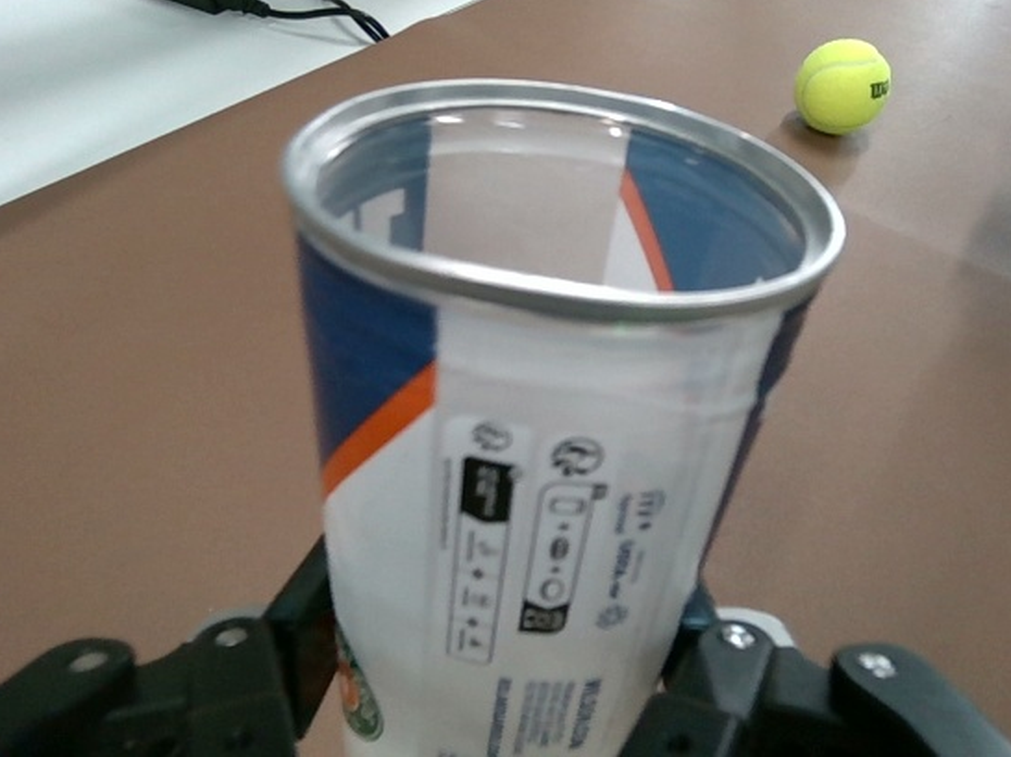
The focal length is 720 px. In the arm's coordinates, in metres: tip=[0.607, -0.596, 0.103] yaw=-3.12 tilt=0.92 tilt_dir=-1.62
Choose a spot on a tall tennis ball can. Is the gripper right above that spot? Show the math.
Tall tennis ball can: pixel (543, 426)
Where the gripper would land: (492, 741)
Gap right in the picture ≈ 0.002 m
Gap up in the picture ≈ -0.025 m, after correcting for the viewing angle (in raw pixels, the point is above the landing spot)
Picture right, in the arm's axes = (cos(yaw), sin(yaw)) = (cos(-3.12), sin(-3.12)) = (-1.000, -0.022)
Picture up, in the arm's axes = (-sin(yaw), cos(yaw)) = (0.022, -1.000)
Move = gap right × picture right + gap up × picture up = 0.002 × (-1.000, -0.022) + (-0.025) × (0.022, -1.000) = (-0.003, 0.025) m
Goal = tip + move = (0.607, -0.596) + (-0.003, 0.025) = (0.604, -0.571) m
Distance to move = √((-0.003)² + 0.025²) = 0.025 m
Lined up (within 0.02 m)? 0.025 ≥ 0.02, so no
